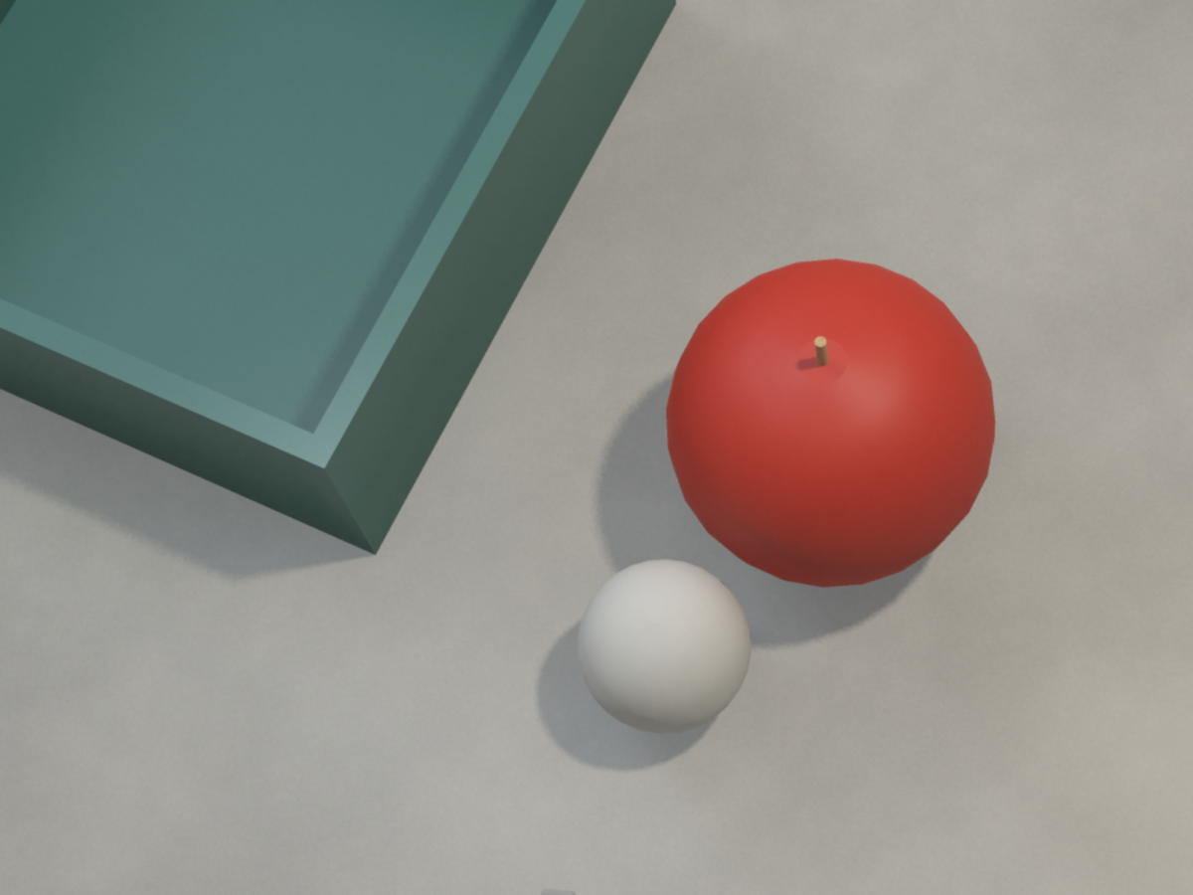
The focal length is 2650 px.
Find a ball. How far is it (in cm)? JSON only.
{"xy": [663, 646], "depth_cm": 58.9}
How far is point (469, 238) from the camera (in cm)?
62.4
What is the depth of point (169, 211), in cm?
68.8
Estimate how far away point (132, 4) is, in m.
0.71
